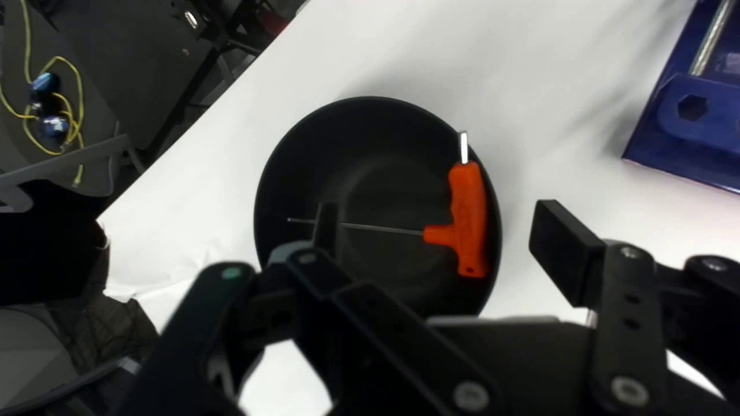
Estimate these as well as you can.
* **camera-to-bowl at pixel (370, 124) distance:** 305 mm
* **depth gap the surface at (521, 158) vs the surface at (377, 337):** 216 mm
* **greater camera distance (the surface at (295, 351), the surface at (528, 220)):** the surface at (295, 351)
* **depth of the surface at (335, 169):** 353 mm
* **estimated depth of the surface at (466, 28):** 311 mm
* **the surface at (577, 80) range from camera:** 280 mm
* **real distance the bowl at pixel (370, 124) to the surface at (521, 158):** 109 mm
